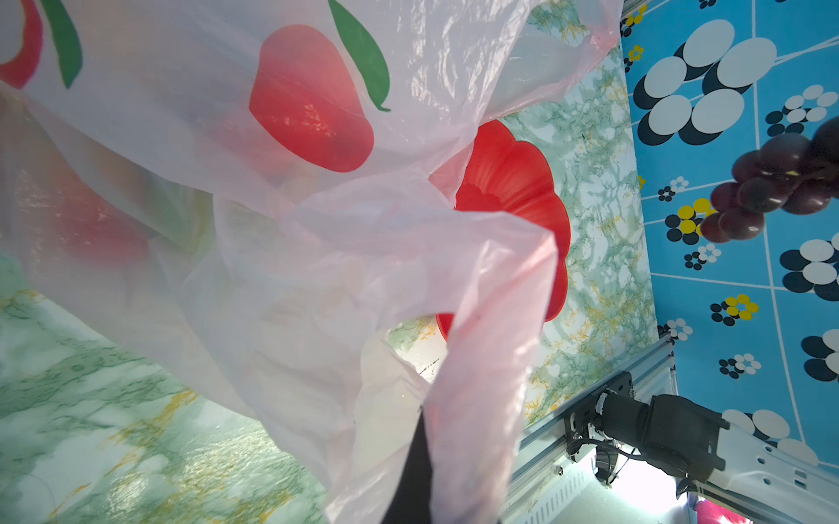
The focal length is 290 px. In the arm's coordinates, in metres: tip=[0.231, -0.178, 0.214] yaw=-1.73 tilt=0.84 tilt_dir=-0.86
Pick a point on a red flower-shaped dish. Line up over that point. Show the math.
Red flower-shaped dish: at (508, 179)
Where the gripper would land: (433, 412)
Error right in the picture ≈ 0.234 m
Error up in the picture ≈ 0.170 m
Picture right, in the arm's axes = (cos(yaw), sin(yaw)) = (cos(-1.73), sin(-1.73)) = (-0.159, -0.987)
Picture up, in the arm's axes = (-sin(yaw), cos(yaw)) = (0.987, -0.159)
Move = error right · picture right + error up · picture up = 0.234 · (-0.159, -0.987) + 0.170 · (0.987, -0.159) = (0.131, -0.258) m
Goal = tip + move = (0.231, -0.178) + (0.131, -0.258) = (0.362, -0.436) m
Distance to move = √(0.131² + (-0.258)²) = 0.289 m
Lined up already (within 0.02 m)? 0.289 ≥ 0.02, so no
